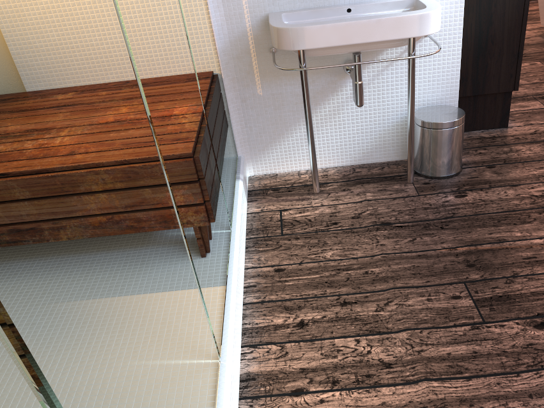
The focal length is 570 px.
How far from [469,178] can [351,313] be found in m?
1.03

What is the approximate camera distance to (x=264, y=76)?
2.52 metres

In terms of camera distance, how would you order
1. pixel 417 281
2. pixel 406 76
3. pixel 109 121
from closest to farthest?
pixel 109 121 → pixel 417 281 → pixel 406 76

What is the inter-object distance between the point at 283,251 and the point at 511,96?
5.03 feet

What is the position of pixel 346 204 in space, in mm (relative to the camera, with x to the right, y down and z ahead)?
(320, 4, 2436)

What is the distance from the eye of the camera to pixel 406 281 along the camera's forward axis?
1935 millimetres

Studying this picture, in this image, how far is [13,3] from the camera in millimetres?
613

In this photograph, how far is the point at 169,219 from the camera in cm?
116

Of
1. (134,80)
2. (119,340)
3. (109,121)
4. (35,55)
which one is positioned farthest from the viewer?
(134,80)

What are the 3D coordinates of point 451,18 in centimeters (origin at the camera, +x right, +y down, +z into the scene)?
(76, -79, 240)

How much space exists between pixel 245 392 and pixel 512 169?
1.65 meters

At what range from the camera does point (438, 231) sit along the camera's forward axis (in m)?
2.17

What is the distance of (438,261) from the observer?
2010 millimetres

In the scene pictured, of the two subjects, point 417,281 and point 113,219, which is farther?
point 417,281

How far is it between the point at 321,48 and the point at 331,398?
130 cm

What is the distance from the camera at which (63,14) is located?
2.46ft

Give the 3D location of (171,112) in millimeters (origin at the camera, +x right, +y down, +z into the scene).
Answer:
(-232, -213, 1329)

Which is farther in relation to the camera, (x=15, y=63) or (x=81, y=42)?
(x=81, y=42)

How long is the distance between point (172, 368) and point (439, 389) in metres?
0.83

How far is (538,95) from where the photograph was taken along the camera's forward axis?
3292mm

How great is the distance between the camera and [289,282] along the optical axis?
2.01m

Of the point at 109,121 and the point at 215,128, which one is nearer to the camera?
the point at 109,121

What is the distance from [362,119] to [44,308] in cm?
222
